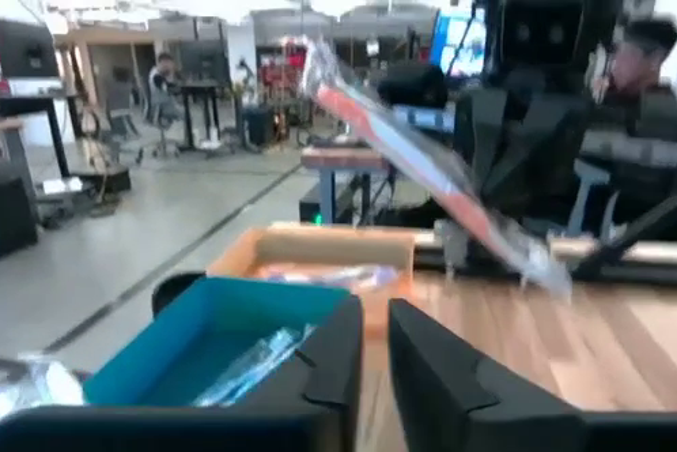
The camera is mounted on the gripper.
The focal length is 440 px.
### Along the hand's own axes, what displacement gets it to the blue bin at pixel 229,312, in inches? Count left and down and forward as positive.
[+5.5, +7.8, +14.8]

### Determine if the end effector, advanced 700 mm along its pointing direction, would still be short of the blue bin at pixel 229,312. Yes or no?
No

